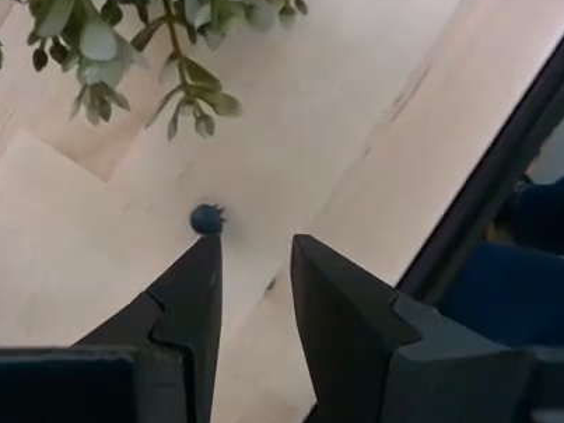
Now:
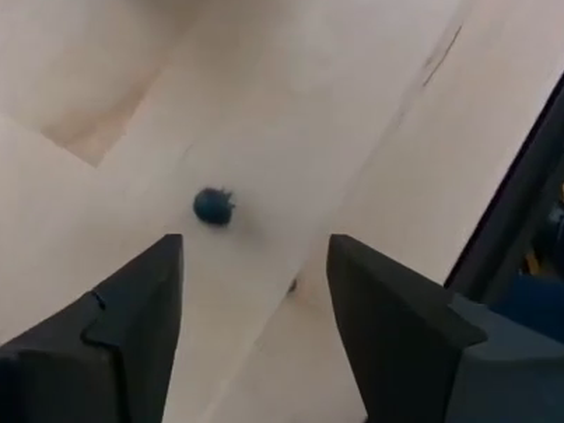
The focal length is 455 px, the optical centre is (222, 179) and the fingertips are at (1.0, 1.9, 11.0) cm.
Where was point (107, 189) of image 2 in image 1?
[115, 201]
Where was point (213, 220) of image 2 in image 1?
[206, 231]
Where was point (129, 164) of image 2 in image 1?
[135, 180]
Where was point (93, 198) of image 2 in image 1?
[103, 208]
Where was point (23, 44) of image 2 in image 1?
[37, 69]
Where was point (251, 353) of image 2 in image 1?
[234, 344]
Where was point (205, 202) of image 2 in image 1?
[200, 216]
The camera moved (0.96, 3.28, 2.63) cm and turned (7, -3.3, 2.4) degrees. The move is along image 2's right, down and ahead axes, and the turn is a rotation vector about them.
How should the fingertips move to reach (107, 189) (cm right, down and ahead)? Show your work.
Match in image 1: (115, 201)
Lens distortion: small
With the camera's turn undone = (115, 201) rotated by (-7, 3.3, -2.4) degrees = (143, 261)
Disparity in y = 261 - 189 = 72 px
Pixels from centre = 261 - 179 = 82 px
Depth = (focal length * move down - pixels from centre * move ahead) / disparity = (455 * 3.28 - 82 * 2.63) / 72 = (1492.4 - 215.66) / 72 = 1276.74 / 72 = 17.7 cm
Right of the camera = (x - centre x) * depth / focal length = (107 - 222) * 17.7 / 455 = -4.5 cm
Down from the camera = (y - centre y) * depth / focal length = (189 - 179) * 17.7 / 455 = 0.4 cm
Offset = (right, down, depth) - fingertips = (-4.5, 0.4, 17.7) - (1.0, 1.9, 11.0) = (-5.5, -1.5, 6.7) cm
Between the fingers? no
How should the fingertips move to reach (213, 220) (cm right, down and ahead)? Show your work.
Match in image 1: (206, 231)
Lens distortion: small
With the camera's turn undone = (206, 231) rotated by (-7, 3.3, -2.4) degrees = (236, 288)
Disparity in y = 288 - 220 = 68 px
Pixels from centre = 288 - 179 = 109 px
Depth = (focal length * move down - pixels from centre * move ahead) / disparity = (455 * 3.28 - 109 * 2.63) / 68 = (1492.4 - 286.67) / 68 = 1205.73 / 68 = 17.7 cm
Right of the camera = (x - centre x) * depth / focal length = (213 - 222) * 17.7 / 455 = -0.4 cm
Down from the camera = (y - centre y) * depth / focal length = (220 - 179) * 17.7 / 455 = 1.6 cm
Offset = (right, down, depth) - fingertips = (-0.4, 1.6, 17.7) - (1.0, 1.9, 11.0) = (-1.4, -0.3, 6.7) cm
Between the fingers? no
